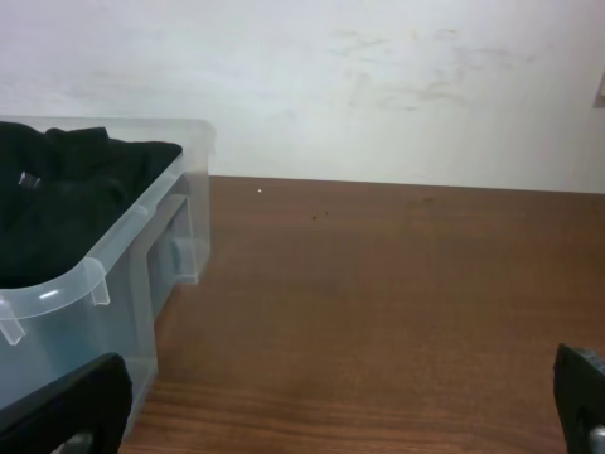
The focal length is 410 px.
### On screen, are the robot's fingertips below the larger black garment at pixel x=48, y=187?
yes

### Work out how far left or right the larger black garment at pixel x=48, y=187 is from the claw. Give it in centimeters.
17.6 cm left

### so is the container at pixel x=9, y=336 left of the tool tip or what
yes

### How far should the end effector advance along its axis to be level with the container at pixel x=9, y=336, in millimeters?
71 mm

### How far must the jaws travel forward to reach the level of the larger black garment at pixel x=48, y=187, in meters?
0.171 m

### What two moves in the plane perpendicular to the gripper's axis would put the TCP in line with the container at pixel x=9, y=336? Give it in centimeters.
14.0 cm left and 4.8 cm down

